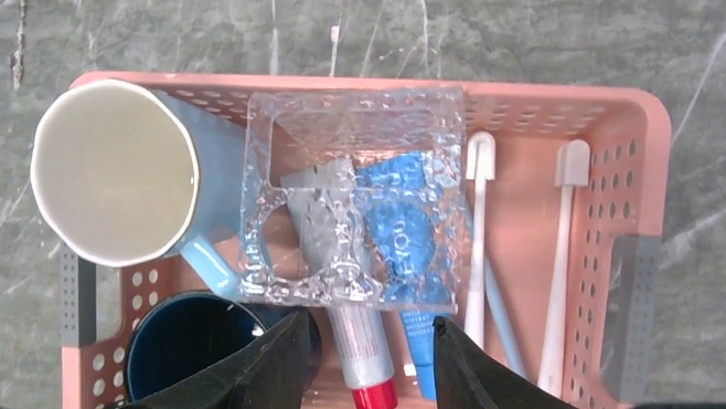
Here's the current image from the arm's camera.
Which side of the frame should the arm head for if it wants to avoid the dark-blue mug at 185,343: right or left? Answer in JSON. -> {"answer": "right"}
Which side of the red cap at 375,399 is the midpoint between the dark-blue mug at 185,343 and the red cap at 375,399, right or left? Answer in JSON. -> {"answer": "left"}
